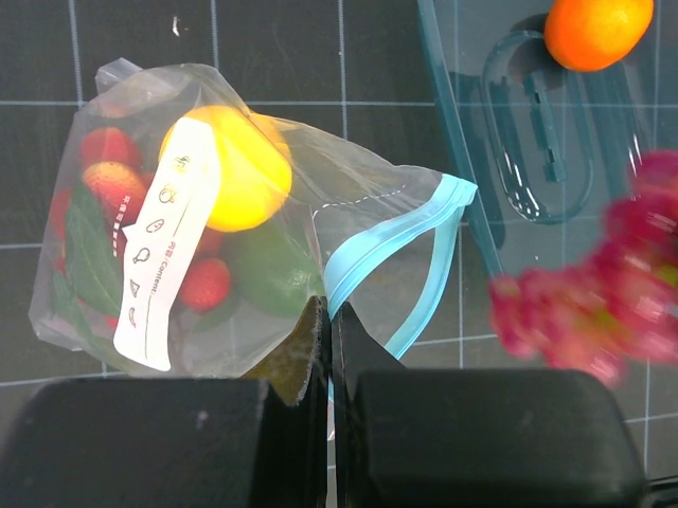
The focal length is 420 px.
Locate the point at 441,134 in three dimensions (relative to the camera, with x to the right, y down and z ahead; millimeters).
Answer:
(91, -109, 373)

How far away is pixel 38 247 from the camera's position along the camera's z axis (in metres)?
0.322

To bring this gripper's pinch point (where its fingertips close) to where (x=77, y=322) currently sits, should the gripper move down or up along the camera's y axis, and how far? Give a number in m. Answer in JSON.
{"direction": "down", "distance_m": 0.033}

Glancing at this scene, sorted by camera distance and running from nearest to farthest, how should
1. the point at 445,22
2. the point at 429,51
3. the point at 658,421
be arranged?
the point at 429,51 → the point at 445,22 → the point at 658,421

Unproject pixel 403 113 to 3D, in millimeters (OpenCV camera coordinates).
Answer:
(55, -126, 365)

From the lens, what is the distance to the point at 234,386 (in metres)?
0.034

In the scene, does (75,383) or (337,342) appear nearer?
(75,383)

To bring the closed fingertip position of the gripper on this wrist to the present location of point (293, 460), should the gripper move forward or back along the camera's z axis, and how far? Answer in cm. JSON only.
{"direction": "back", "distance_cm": 9.3}

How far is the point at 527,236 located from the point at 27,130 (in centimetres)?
43.3

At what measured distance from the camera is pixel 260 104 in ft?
1.125

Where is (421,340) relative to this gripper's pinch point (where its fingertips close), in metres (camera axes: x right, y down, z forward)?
(0.078, 0.060, 0.236)

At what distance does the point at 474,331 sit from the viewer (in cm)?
39.4

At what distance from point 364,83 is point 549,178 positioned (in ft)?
0.647

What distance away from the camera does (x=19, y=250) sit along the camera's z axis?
0.319 m

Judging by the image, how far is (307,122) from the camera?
35.1cm

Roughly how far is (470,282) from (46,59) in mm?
394

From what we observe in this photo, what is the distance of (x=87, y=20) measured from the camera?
31.5cm

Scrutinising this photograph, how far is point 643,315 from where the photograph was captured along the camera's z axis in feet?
0.487

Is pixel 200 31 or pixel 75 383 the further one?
pixel 200 31

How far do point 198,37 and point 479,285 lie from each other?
32.3 cm

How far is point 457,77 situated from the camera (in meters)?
0.371

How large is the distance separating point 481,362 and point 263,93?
314 mm

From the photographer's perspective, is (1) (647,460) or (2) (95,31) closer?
(2) (95,31)

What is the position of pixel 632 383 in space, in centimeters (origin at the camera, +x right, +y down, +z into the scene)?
(30.8, 13.4, 43.3)

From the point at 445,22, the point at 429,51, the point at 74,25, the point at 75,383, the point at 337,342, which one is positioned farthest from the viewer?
the point at 445,22

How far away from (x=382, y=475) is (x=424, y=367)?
1.268 ft

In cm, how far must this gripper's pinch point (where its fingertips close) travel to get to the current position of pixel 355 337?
4.6
